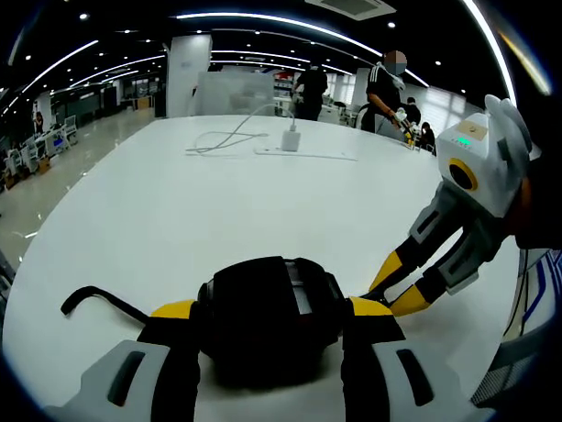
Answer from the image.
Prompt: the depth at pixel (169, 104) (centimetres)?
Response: approx. 337.8cm

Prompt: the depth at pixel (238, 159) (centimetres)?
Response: approx. 40.8cm

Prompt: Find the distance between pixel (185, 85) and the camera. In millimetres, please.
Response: approx. 3289mm

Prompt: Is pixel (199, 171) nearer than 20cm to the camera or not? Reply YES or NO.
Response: NO

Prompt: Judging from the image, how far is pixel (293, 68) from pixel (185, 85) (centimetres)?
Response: approx. 345.6cm

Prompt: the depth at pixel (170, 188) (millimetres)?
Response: approx. 281mm

